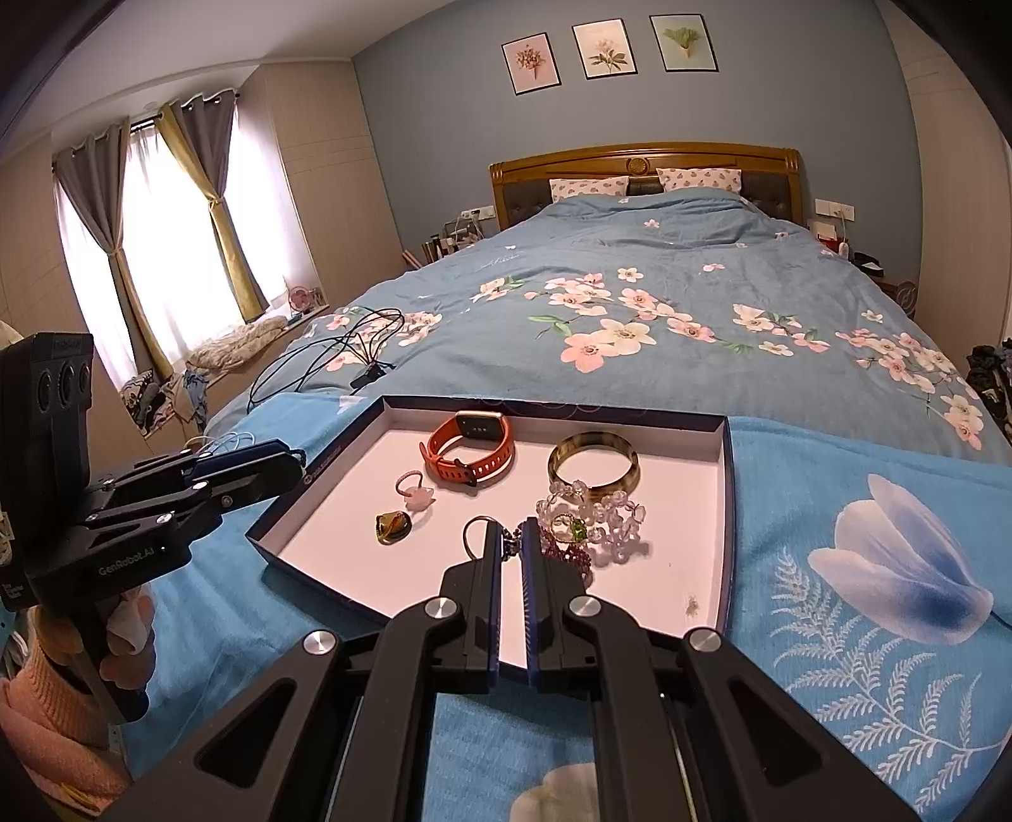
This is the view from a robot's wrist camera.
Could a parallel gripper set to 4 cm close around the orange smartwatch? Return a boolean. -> False
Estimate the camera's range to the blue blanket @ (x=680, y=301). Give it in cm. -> 70.5
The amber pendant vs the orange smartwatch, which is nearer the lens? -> amber pendant
